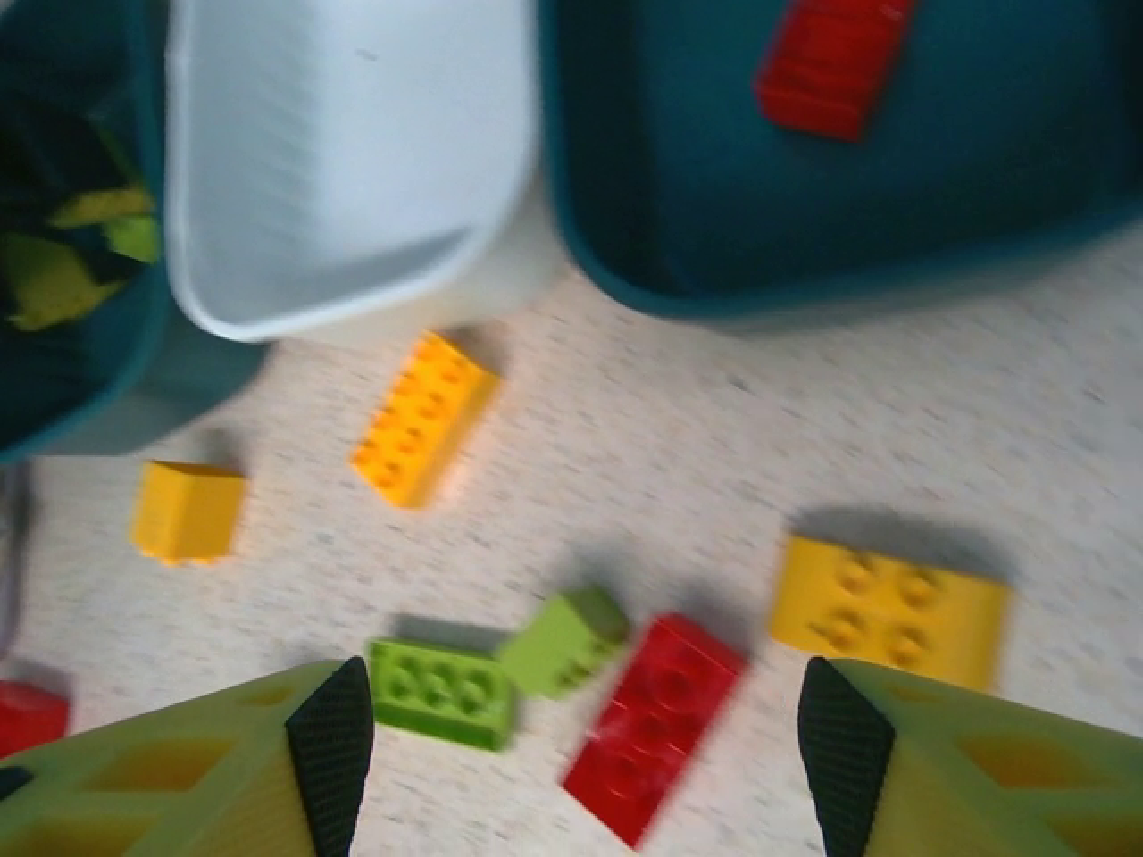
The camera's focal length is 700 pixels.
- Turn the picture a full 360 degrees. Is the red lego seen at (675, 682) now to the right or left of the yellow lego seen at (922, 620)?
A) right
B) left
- B) left
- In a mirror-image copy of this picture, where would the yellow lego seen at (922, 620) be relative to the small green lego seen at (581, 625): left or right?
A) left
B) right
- A) left
